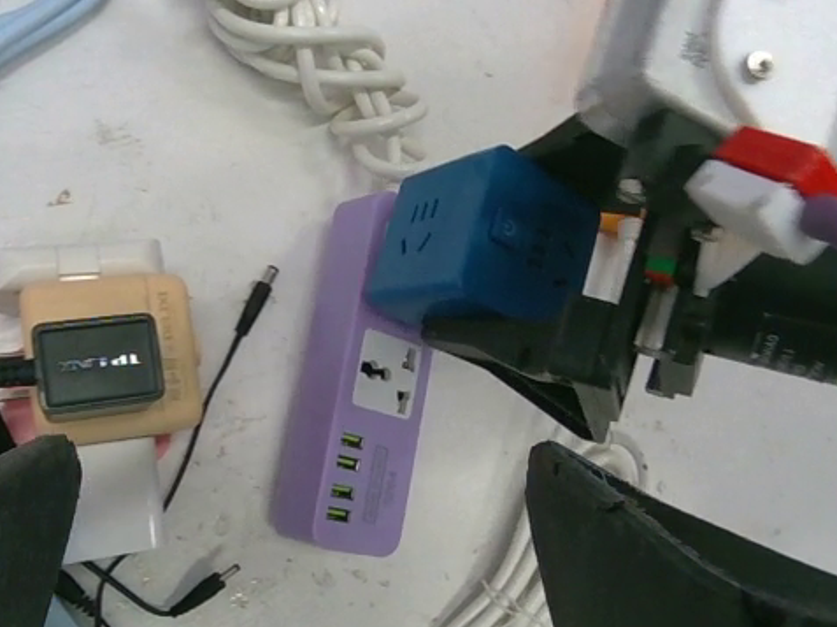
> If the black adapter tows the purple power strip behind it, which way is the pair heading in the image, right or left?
left
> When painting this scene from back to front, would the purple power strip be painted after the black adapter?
no
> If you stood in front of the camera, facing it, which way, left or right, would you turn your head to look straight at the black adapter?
right
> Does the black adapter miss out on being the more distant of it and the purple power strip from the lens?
yes
